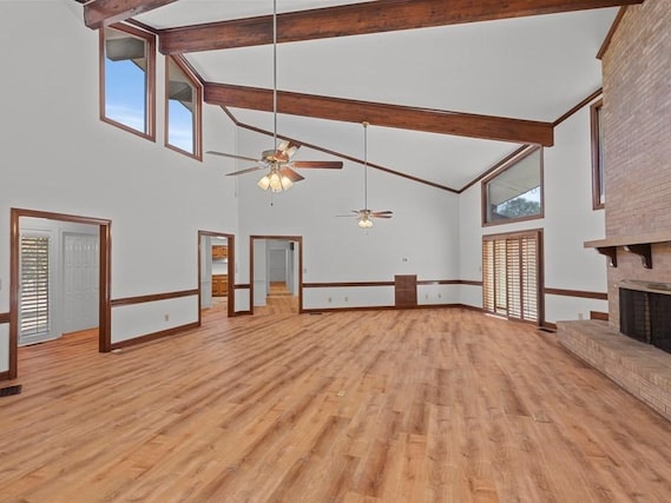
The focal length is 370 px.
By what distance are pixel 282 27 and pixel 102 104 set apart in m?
2.72

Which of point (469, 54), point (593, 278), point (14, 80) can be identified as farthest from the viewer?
point (593, 278)

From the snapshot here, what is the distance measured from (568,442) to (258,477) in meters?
2.16

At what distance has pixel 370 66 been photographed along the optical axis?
211 inches

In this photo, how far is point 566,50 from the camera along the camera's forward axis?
467 centimetres

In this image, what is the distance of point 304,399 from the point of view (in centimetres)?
345

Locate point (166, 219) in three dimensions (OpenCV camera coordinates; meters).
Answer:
(-2.88, -0.54, 6.29)

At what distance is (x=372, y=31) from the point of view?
434 cm

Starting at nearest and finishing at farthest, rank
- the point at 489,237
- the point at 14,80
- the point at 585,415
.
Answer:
1. the point at 585,415
2. the point at 14,80
3. the point at 489,237

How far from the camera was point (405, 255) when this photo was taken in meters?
9.95

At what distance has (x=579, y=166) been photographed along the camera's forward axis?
20.0 ft

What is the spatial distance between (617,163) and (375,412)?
14.0ft

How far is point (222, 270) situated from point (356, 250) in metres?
6.45

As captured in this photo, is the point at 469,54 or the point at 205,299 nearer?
the point at 469,54

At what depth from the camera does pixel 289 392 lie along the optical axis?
11.9ft

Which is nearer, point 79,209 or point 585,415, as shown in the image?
point 585,415

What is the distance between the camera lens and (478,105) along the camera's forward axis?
239 inches

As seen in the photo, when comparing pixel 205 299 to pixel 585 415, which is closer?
pixel 585 415

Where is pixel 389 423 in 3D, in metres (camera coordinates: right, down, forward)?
(0.43, 1.37, 2.96)

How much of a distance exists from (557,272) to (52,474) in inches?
285

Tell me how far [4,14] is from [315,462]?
17.4 feet

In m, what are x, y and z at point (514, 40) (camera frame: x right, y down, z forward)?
(2.12, -2.50, 4.43)

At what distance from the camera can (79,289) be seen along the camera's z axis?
21.5 feet
